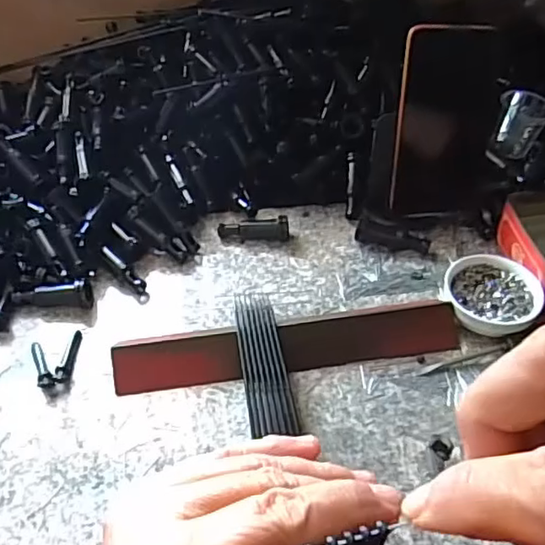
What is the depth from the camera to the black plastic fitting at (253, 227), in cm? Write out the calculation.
Edge pixels: (218, 236), (289, 227)
Physical span parallel to the image plane: about 6.6 cm
Span in the image = sqrt((289 - 218)^2 + (236 - 227)^2) = 72 px
Focal length: about 590 px
Distance = focal length * physical span / span in the image = 590 * 6.6 / 72 = 54.1 cm
